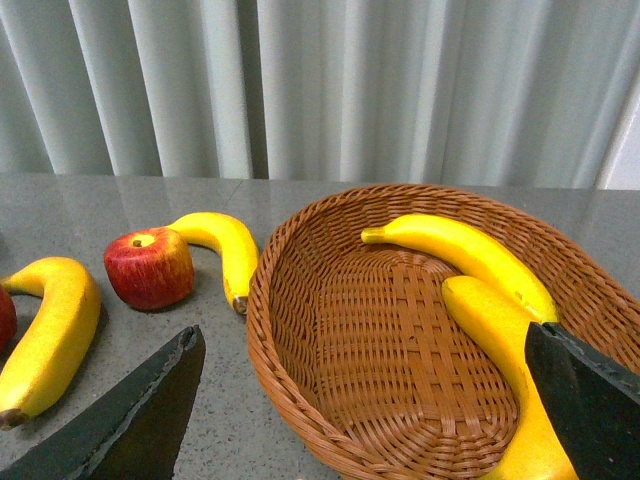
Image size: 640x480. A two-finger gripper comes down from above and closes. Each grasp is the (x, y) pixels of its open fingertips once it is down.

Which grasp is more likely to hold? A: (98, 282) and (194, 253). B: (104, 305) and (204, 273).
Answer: A

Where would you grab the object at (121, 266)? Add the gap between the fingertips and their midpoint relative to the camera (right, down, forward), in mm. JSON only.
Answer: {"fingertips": [[97, 285], [202, 260]], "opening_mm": 90, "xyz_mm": [-152, 25, 358]}

